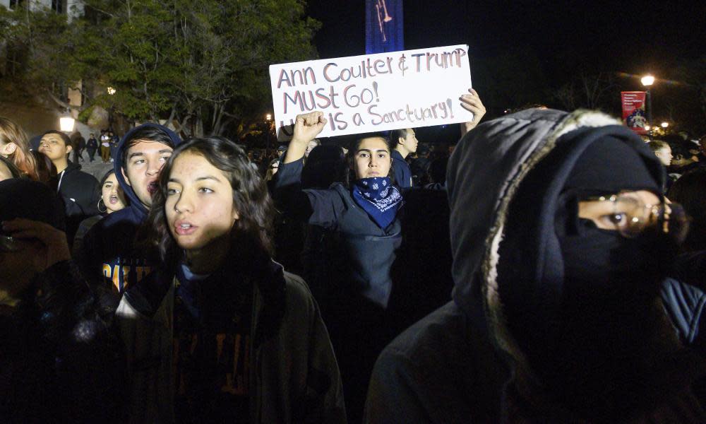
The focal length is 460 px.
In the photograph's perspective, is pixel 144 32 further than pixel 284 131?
Yes

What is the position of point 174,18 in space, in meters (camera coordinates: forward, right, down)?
(21.83, -8.40, -9.10)

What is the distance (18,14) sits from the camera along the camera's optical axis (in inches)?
929

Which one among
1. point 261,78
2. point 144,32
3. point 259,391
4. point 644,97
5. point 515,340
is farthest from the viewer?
point 261,78

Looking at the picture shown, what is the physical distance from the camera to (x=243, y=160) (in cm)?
221

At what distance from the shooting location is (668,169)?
598 centimetres

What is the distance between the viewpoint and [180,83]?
22797 millimetres

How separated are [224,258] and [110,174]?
2171mm

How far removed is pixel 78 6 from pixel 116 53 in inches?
394

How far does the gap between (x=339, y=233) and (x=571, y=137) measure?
96.5 inches

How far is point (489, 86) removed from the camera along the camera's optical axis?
44.1 metres

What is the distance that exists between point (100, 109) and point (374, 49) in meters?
25.9

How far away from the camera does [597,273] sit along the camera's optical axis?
98cm

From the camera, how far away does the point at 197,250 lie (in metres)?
1.94

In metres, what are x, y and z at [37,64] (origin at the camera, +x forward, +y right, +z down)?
(23.91, -16.21, -7.57)

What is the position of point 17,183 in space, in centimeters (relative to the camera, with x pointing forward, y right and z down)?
(191, -138, -12)

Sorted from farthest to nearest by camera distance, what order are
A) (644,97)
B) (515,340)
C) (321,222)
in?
(644,97) > (321,222) > (515,340)

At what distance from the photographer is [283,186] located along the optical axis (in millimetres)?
3004

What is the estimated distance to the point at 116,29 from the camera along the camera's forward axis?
22.4m

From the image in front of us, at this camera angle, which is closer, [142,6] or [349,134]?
[349,134]

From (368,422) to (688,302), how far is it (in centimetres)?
89

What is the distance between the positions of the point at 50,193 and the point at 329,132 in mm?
1966

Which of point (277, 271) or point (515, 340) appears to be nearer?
point (515, 340)
